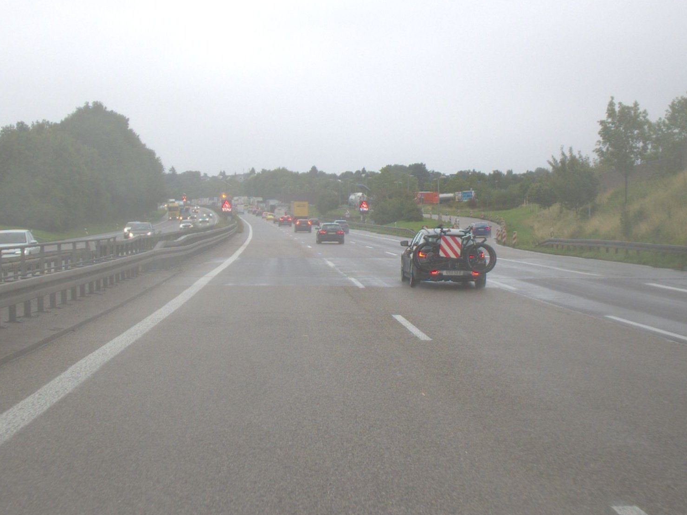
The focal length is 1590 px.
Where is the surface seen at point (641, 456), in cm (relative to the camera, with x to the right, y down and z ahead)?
(201, 134, 1082)

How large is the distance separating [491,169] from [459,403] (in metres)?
22.9

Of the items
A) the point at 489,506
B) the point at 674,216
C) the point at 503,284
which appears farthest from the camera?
the point at 674,216

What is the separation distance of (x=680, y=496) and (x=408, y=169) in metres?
27.5

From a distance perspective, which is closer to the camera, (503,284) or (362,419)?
(362,419)

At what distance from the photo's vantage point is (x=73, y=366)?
16737 millimetres

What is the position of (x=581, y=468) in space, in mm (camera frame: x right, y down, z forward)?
(1523, 1342, 10211)

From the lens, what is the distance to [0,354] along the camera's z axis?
1724cm

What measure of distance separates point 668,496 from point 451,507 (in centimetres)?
131

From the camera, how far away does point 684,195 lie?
80261mm

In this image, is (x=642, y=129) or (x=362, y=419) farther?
(x=642, y=129)

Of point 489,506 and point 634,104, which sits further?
point 634,104

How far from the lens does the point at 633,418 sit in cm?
1299

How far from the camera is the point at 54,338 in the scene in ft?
64.8

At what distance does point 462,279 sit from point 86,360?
21348 mm

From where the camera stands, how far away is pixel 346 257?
36391 mm

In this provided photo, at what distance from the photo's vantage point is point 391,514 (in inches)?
334

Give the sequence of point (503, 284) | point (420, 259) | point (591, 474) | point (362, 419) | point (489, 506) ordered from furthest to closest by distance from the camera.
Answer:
point (420, 259) → point (503, 284) → point (362, 419) → point (591, 474) → point (489, 506)

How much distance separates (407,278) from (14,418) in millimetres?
24550

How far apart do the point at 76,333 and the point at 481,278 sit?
54.4ft

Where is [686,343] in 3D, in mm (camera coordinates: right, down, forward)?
(4485, 1117, 20912)

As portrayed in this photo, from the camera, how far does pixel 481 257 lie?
36.8 meters

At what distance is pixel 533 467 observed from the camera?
10.3m
